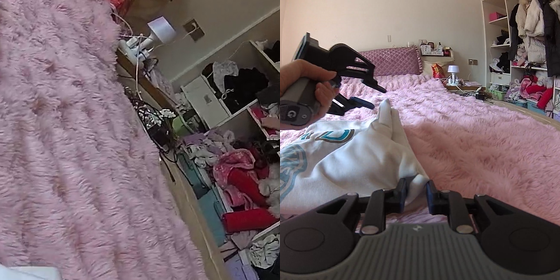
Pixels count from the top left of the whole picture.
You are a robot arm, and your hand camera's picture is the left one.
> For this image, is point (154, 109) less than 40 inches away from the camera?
No.
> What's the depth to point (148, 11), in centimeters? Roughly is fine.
182 centimeters.
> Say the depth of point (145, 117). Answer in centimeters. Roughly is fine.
115 centimeters.
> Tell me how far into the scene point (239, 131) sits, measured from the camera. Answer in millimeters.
2314 millimeters.
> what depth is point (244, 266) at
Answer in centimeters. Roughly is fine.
173 centimeters.
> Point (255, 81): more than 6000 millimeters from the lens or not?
No.
